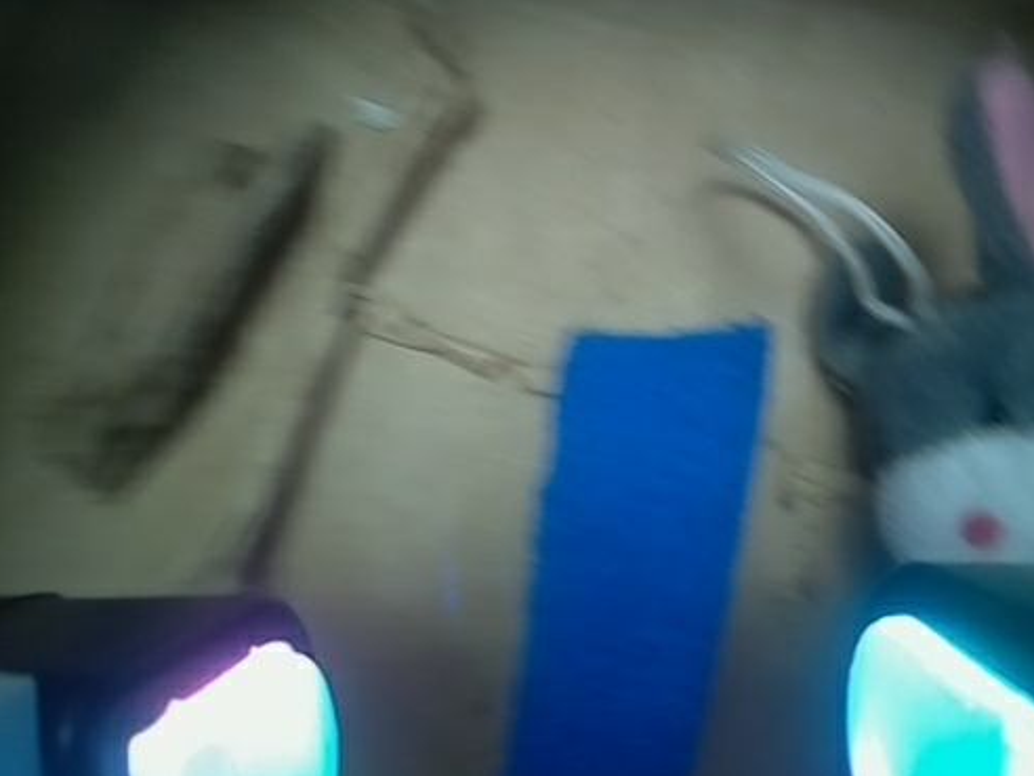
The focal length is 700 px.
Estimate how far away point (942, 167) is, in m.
0.108
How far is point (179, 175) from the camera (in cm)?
11.5
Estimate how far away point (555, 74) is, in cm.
11.5
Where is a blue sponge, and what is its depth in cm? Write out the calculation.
Position in the image: (635, 575)
Opposite edges: (535, 555), (732, 590)
Size in the image = sqrt((732 - 535)^2 + (590 - 555)^2) = 200 px
True size ≈ 3.0 cm
Distance from the camera = focal length * true size / size in the image = 700 * 3.0 / 200 = 10.5 cm
